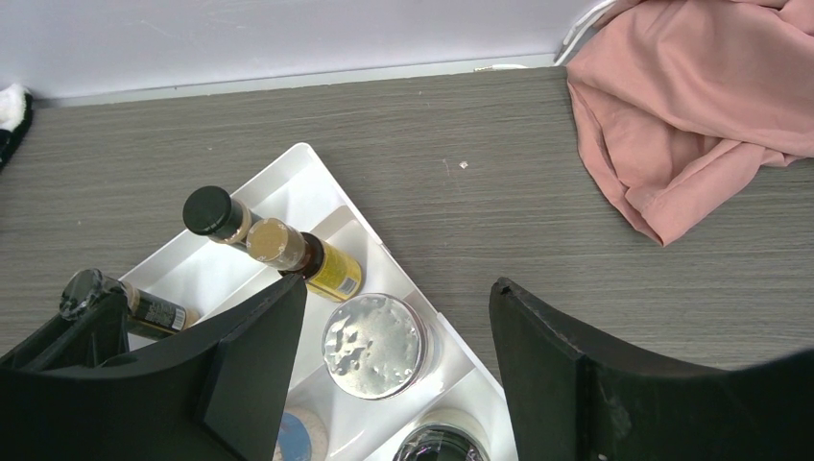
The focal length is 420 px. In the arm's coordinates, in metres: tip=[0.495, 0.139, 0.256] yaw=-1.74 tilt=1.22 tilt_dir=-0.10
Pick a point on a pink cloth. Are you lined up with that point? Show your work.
Pink cloth: at (690, 74)
Spot straight below the gripper: (424, 321)
Error right in the picture ~ 0.206 m
Error up in the picture ~ 0.194 m
Picture right, in the arm's axes = (cos(yaw), sin(yaw)) = (cos(-1.74), sin(-1.74)) = (-0.168, -0.986)
Picture up, in the arm's axes = (-sin(yaw), cos(yaw)) = (0.986, -0.168)
Move = error right * picture right + error up * picture up = 0.206 * (-0.168, -0.986) + 0.194 * (0.986, -0.168) = (0.157, -0.236) m
New position = tip + move = (0.495, 0.139) + (0.157, -0.236) = (0.652, -0.097) m
Distance to move = sqrt(0.157**2 + (-0.236)**2) = 0.283 m
Lined up (within 0.02 m)? 0.283 >= 0.02, so no
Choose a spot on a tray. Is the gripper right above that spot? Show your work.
Tray: at (204, 276)
Spot straight below the gripper: (424, 321)
Error right in the picture ~ -0.240 m
Error up in the picture ~ 0.068 m
Picture right, in the arm's axes = (cos(yaw), sin(yaw)) = (cos(-1.74), sin(-1.74)) = (-0.168, -0.986)
Picture up, in the arm's axes = (-sin(yaw), cos(yaw)) = (0.986, -0.168)
Move = error right * picture right + error up * picture up = -0.240 * (-0.168, -0.986) + 0.068 * (0.986, -0.168) = (0.107, 0.225) m
New position = tip + move = (0.495, 0.139) + (0.107, 0.225) = (0.602, 0.364) m
Distance to move = sqrt(0.107**2 + 0.225**2) = 0.249 m
Lined up (within 0.02 m)? 0.249 >= 0.02, so no
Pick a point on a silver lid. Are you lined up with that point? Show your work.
Silver lid: at (374, 336)
Spot straight below the gripper: (424, 321)
Error right in the picture ~ -0.026 m
Error up in the picture ~ -0.009 m
Picture right, in the arm's axes = (cos(yaw), sin(yaw)) = (cos(-1.74), sin(-1.74)) = (-0.168, -0.986)
Picture up, in the arm's axes = (-sin(yaw), cos(yaw)) = (0.986, -0.168)
Move = error right * picture right + error up * picture up = -0.026 * (-0.168, -0.986) + (-0.009) * (0.986, -0.168) = (-0.005, 0.027) m
New position = tip + move = (0.495, 0.139) + (-0.005, 0.027) = (0.490, 0.166) m
Distance to move = sqrt((-0.005)**2 + 0.027**2) = 0.027 m
Lined up (within 0.02 m)? 0.027 >= 0.02, so no
